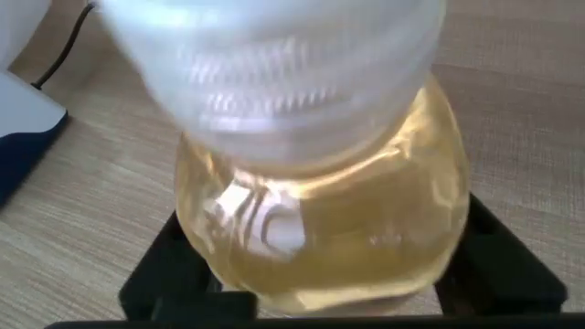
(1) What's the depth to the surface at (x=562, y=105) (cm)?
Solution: 22.3 centimeters
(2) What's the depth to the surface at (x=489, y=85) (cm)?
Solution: 24.0 centimeters
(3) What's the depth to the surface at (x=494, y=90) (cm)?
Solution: 23.7 centimeters
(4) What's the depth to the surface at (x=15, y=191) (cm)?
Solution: 24.8 centimeters
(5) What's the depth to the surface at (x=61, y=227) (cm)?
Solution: 22.7 centimeters
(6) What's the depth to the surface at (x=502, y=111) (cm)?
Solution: 22.7 centimeters
